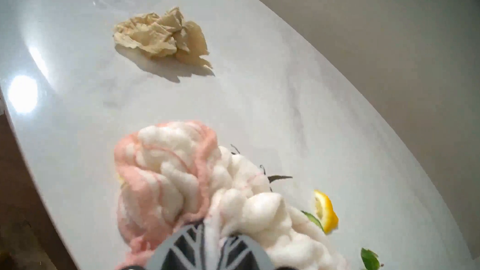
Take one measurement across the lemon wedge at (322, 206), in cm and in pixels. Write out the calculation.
Actual size ≈ 3.8 cm
Edges: (315, 190), (333, 230)
Size in the image = √((333 − 315)² + (230 − 190)²) = 44 px
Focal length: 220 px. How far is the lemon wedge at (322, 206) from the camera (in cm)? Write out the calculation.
Depth = focal length × actual size ÷ size in the image = 220 × 3.8 ÷ 44 = 19.0 cm
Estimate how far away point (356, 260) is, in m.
0.176
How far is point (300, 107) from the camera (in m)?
0.303
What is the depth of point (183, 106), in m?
0.177
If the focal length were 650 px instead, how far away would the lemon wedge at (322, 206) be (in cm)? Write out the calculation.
Depth = focal length × actual size ÷ size in the image = 650 × 3.8 ÷ 44 = 56.1 cm
